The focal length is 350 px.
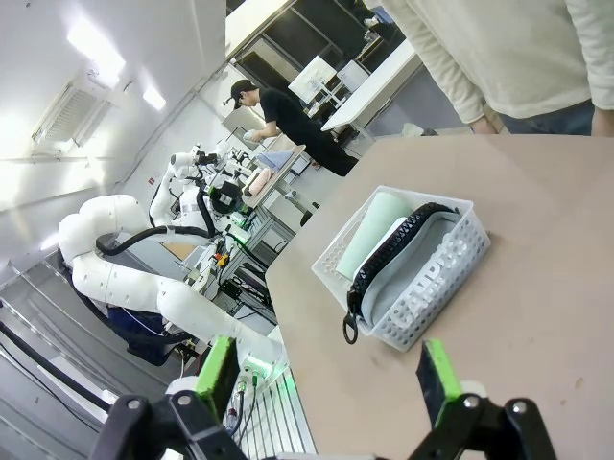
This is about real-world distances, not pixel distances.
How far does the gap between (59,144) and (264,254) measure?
217.7cm

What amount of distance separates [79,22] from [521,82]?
2.38 meters

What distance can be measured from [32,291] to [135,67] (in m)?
2.54

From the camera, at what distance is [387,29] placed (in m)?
3.56

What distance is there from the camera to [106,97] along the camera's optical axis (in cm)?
270.7

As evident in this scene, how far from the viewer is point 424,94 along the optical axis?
3061 millimetres

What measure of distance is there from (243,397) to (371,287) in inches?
27.00

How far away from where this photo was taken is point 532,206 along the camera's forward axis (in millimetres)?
402

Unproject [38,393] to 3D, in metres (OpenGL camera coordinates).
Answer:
(-2.248, -1.305, -2.076)

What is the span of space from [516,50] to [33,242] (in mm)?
4441

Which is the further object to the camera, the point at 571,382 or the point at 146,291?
the point at 146,291

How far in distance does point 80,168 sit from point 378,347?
3.99m

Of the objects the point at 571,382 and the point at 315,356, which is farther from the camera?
the point at 315,356

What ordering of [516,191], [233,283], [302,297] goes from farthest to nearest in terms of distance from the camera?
[233,283]
[302,297]
[516,191]

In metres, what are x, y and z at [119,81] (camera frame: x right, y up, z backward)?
(-1.786, 1.473, -2.741)

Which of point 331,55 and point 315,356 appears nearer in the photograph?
point 315,356

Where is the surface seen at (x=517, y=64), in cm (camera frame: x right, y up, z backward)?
(33.4, 27.6, -43.8)

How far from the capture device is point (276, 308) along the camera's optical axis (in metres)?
0.87

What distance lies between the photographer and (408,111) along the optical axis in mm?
3243

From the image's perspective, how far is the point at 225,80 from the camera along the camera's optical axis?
17.209 ft

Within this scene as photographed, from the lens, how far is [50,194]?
2932mm

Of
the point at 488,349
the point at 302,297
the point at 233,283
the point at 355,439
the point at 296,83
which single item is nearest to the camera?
the point at 488,349

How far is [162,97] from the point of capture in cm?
418.1
